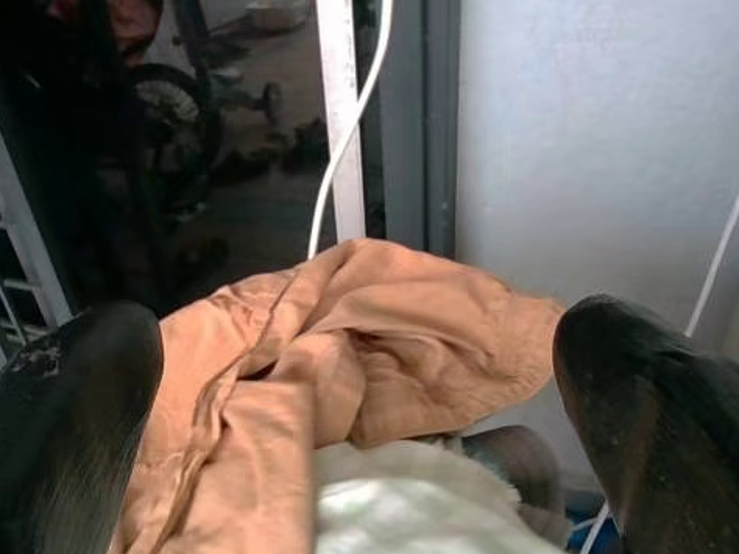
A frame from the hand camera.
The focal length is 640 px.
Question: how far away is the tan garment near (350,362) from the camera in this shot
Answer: It's about 33.4 centimeters away.

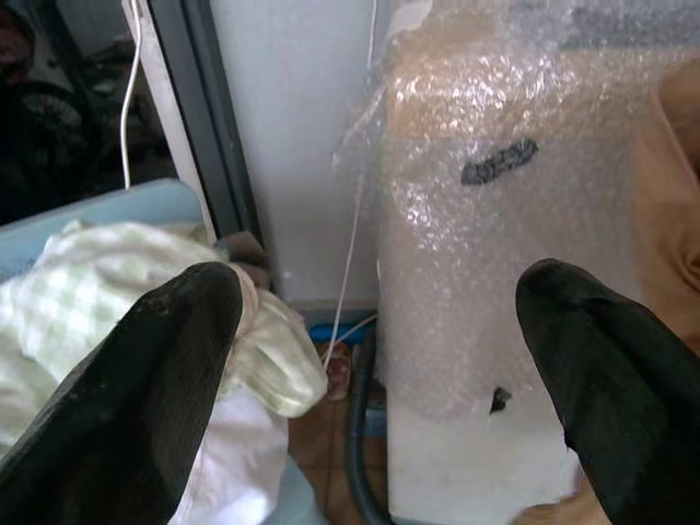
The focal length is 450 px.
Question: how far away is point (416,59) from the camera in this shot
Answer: It's about 29.0 centimeters away.

